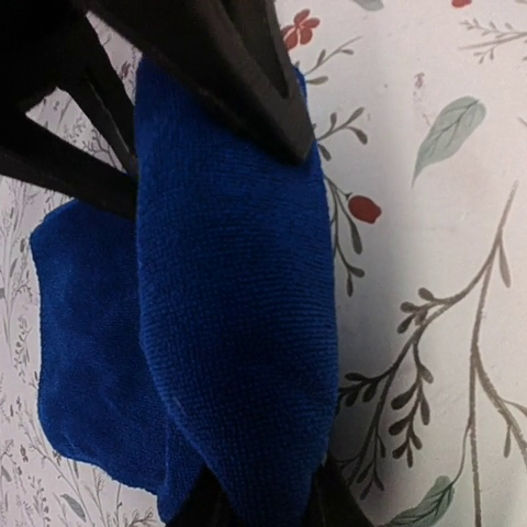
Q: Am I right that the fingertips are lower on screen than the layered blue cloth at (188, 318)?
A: Yes.
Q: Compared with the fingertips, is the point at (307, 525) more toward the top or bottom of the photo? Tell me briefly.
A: The point at (307, 525) is nearer the bottom of the photo than the fingertips.
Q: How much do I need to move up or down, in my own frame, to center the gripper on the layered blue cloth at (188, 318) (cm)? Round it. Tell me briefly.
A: 5 centimetres up relative to the gripper axis.
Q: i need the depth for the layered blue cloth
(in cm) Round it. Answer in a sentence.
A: It's 7 centimetres away.
